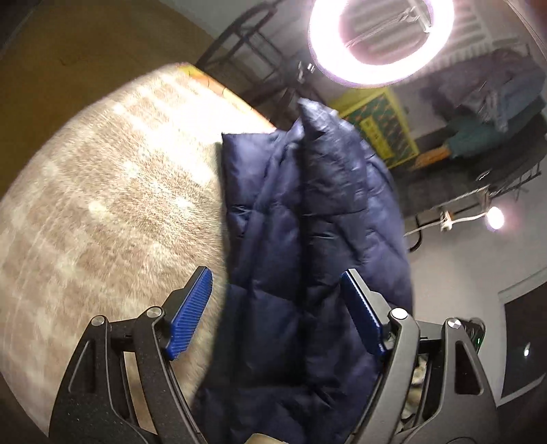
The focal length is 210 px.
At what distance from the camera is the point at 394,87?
61.5 cm

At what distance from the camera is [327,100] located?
2.479 ft

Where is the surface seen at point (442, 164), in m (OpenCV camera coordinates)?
(0.728, -0.238, 0.662)

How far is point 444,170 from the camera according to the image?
2.139 ft

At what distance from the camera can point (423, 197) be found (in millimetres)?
701

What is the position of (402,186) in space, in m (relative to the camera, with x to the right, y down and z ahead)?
(0.560, -0.145, 0.781)

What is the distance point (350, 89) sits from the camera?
69.2 centimetres

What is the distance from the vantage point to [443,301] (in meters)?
1.018

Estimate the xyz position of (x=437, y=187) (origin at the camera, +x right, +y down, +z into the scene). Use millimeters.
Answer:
(669, -133, 660)

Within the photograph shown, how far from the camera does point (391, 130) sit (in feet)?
2.154

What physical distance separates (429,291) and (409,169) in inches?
38.27

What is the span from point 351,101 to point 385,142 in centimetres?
20.5

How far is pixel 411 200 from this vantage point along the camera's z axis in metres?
0.734

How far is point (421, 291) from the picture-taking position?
1.197m
